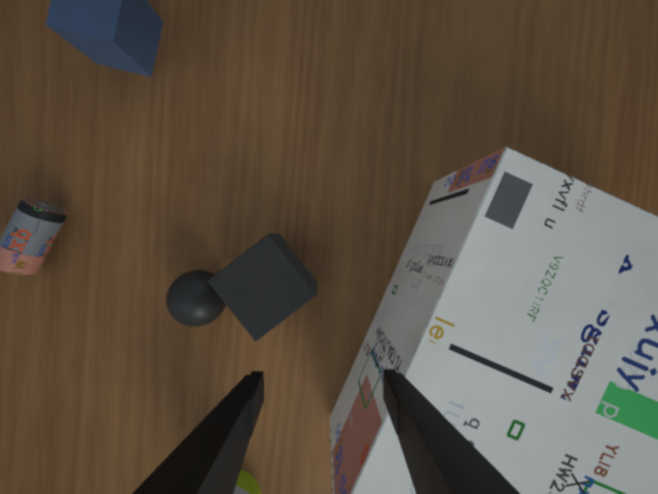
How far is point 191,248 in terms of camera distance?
232 millimetres

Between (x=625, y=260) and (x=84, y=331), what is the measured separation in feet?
1.142

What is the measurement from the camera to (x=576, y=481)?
14.8cm

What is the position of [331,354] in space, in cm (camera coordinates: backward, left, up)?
(-23.8, -0.2, -8.5)

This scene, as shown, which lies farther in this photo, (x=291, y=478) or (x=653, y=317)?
(x=291, y=478)

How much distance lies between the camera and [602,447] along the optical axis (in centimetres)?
14.8

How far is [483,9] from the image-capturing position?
0.232 meters

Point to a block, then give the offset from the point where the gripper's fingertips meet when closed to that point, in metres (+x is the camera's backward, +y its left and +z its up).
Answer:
(110, 31), offset (-0.049, 0.132, 0.195)

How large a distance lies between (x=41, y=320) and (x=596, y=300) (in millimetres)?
362

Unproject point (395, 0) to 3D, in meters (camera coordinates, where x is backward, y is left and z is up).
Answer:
(-0.230, -0.051, 0.188)

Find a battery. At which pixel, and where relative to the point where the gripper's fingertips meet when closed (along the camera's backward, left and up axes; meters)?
(30, 236), offset (-0.070, 0.203, 0.070)

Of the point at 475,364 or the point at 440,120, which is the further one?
the point at 440,120

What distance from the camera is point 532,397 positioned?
0.481 feet

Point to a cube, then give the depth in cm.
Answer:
[264, 285], 18.6 cm

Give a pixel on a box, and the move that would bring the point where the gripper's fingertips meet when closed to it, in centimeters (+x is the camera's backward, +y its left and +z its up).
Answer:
(516, 336), offset (-0.9, -9.3, 2.0)

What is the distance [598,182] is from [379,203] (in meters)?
0.174

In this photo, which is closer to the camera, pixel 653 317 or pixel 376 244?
pixel 653 317

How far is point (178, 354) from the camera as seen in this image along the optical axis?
9.24 inches

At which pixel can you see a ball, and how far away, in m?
(193, 300), 0.195 m

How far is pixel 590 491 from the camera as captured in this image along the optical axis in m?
0.149

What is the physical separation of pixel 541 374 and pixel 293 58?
257mm

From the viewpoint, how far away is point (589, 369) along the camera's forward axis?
0.147m
